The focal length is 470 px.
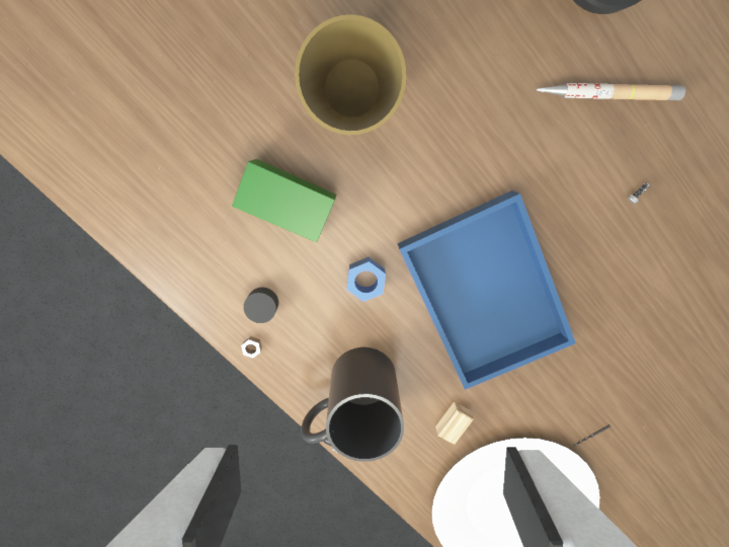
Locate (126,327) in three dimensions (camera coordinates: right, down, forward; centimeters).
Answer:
(-73.8, 16.8, 146.3)

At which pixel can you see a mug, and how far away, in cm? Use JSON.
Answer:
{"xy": [360, 416], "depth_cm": 53.4}

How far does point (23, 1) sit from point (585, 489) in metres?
0.798

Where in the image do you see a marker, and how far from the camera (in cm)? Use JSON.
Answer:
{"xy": [617, 91], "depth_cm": 45.1}

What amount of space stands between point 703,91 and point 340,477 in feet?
5.016

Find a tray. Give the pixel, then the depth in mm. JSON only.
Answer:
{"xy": [488, 290], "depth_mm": 519}

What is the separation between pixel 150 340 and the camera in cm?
147.7

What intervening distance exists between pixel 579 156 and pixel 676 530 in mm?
518

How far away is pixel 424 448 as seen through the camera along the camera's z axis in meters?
0.582

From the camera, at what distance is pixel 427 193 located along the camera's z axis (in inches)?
19.30

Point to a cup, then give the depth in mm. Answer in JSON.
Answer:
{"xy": [350, 74], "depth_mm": 452}

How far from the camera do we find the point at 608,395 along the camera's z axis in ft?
1.850

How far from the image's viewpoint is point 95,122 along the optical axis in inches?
18.28

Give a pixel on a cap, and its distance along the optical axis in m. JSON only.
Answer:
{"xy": [260, 305], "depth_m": 0.503}

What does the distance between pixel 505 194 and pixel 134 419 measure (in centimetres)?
151.2

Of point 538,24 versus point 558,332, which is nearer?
point 538,24

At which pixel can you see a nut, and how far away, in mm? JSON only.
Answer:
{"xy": [372, 289], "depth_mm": 506}

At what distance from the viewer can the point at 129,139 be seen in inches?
18.48

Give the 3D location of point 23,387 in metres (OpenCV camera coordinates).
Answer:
(-1.093, 0.366, 1.518)

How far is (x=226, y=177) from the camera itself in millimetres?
482

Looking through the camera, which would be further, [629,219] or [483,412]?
[483,412]

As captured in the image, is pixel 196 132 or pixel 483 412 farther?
pixel 483 412

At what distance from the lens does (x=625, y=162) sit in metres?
0.484
